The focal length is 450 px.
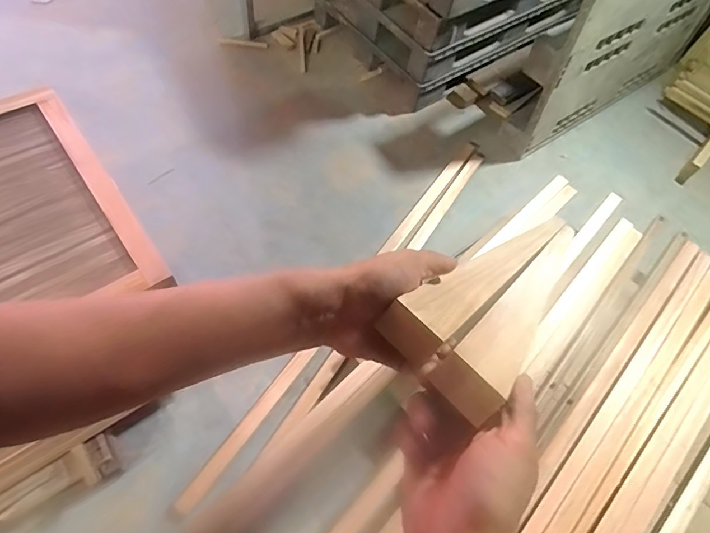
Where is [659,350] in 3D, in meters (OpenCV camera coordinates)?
(0.931, 0.257, 1.362)

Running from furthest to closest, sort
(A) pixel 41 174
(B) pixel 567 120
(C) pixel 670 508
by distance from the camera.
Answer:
(B) pixel 567 120 → (C) pixel 670 508 → (A) pixel 41 174

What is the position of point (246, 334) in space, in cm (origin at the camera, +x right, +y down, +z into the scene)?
(-7.7, 4.8, 31.6)

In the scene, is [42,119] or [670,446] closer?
[42,119]

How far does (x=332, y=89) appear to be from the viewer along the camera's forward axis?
2148 millimetres

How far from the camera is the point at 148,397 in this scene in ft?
1.008

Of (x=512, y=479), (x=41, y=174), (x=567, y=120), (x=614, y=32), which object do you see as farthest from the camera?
(x=567, y=120)

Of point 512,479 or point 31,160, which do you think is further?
point 31,160

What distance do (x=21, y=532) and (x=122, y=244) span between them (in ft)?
3.032

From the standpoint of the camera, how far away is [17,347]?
0.852 feet

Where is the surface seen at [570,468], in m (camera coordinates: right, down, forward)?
(0.561, 0.526, 1.160)

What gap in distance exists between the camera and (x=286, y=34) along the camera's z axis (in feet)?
7.178

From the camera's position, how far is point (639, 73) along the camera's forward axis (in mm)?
2194

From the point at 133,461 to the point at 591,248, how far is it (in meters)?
1.593

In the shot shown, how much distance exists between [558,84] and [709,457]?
1.310 meters

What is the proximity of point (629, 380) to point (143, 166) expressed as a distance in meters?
1.827

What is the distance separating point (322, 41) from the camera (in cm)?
219.2

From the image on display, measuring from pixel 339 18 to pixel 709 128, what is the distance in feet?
6.102

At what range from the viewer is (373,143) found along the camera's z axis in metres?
1.926

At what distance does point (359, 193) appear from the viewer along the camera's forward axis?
70.60 inches

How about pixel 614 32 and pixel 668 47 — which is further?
pixel 668 47

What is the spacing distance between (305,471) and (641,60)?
2.251 m

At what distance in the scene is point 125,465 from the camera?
124.1cm
